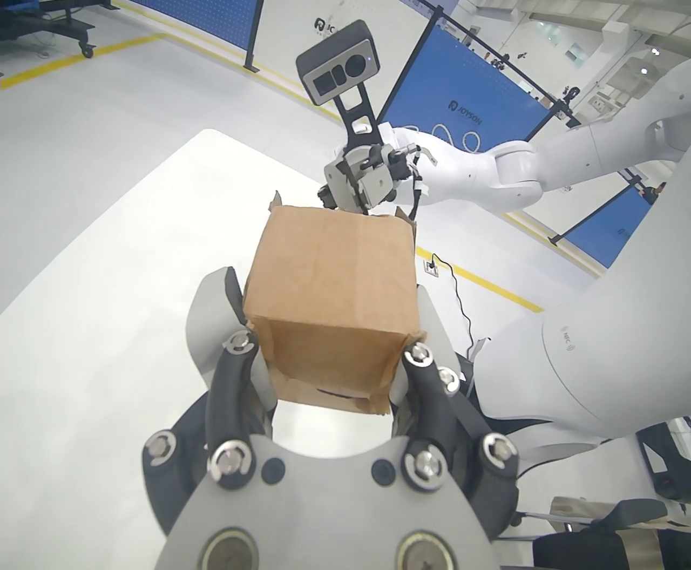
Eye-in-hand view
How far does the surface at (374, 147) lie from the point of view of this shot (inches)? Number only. 9.0
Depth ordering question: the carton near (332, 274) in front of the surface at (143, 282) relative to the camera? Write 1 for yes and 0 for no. 1
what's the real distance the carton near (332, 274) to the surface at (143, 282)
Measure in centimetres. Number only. 38.4
